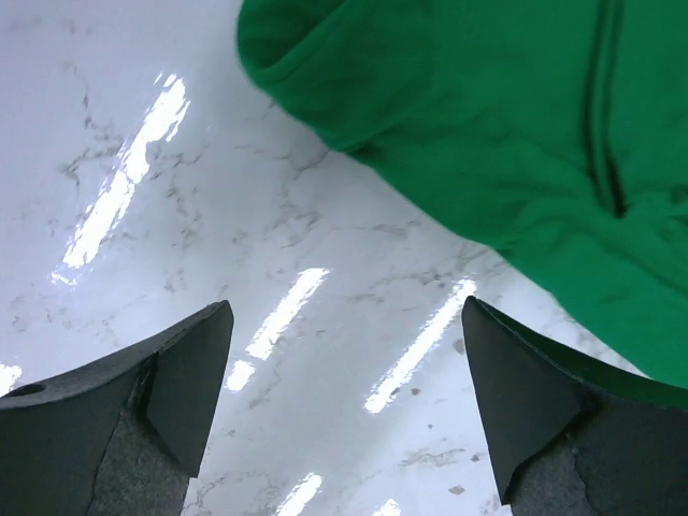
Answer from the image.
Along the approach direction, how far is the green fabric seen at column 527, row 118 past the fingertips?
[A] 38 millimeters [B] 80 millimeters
[B] 80 millimeters
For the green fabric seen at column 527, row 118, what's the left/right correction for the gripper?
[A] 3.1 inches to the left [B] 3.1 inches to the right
[B] 3.1 inches to the right
